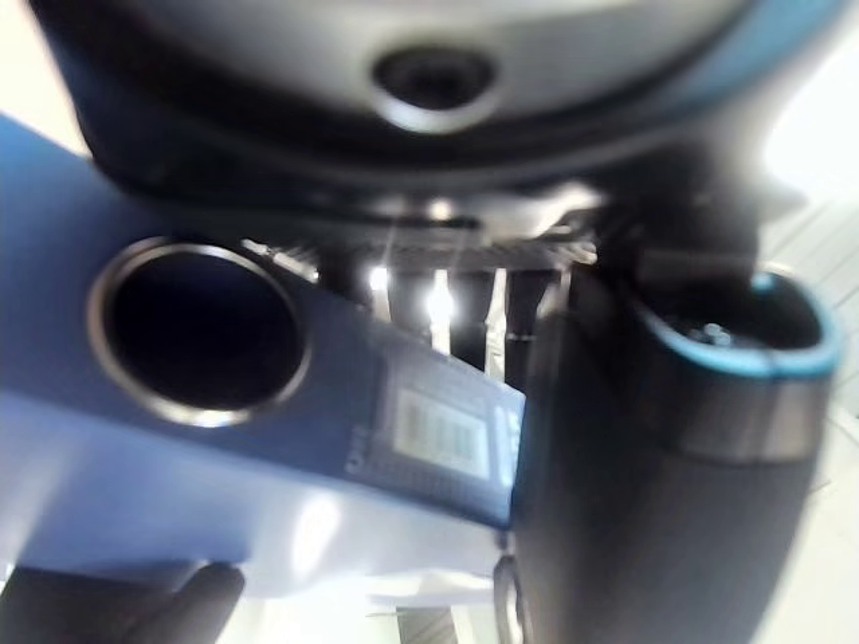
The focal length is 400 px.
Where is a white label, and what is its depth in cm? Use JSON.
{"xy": [434, 432], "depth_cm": 8.1}
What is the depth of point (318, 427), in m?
0.066
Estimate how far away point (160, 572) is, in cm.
8.7
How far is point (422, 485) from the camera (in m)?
0.076
